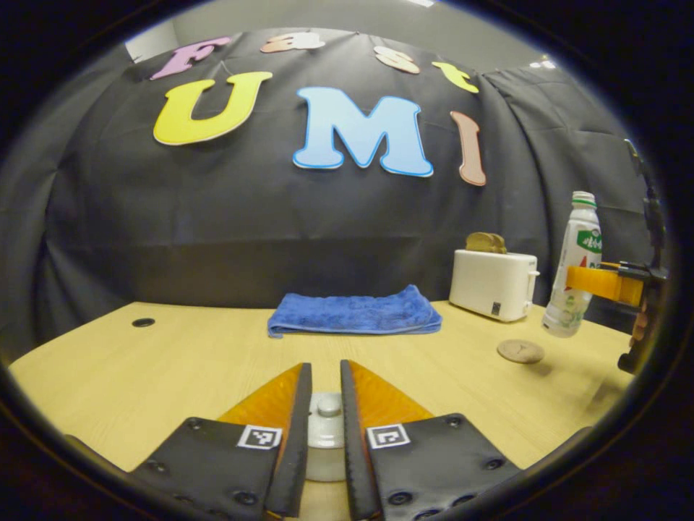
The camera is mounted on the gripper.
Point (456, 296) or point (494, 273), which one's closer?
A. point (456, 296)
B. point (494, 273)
B
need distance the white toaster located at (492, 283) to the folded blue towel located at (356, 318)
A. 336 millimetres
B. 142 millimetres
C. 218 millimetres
A
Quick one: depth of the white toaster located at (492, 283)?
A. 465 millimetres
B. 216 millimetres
A
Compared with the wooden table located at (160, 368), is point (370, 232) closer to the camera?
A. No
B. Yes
A
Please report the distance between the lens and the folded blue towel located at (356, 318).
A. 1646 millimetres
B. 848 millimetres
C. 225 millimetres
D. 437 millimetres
D
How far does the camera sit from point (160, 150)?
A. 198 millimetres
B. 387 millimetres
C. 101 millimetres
B
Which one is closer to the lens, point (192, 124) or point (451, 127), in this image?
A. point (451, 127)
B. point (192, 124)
B
